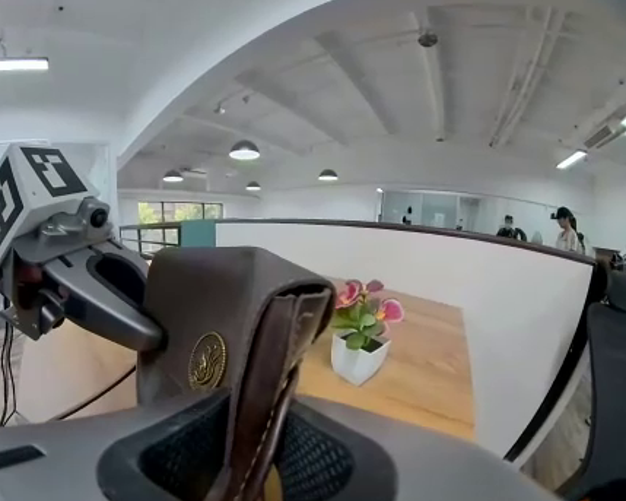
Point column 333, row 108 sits 4.563 metres from the camera.
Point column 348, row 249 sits 0.978 metres from the camera.
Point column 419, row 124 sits 5.039 metres from the camera.
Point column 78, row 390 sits 0.161 metres from the camera.
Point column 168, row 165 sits 5.143 metres from the camera.
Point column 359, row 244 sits 0.951 metres from the camera.
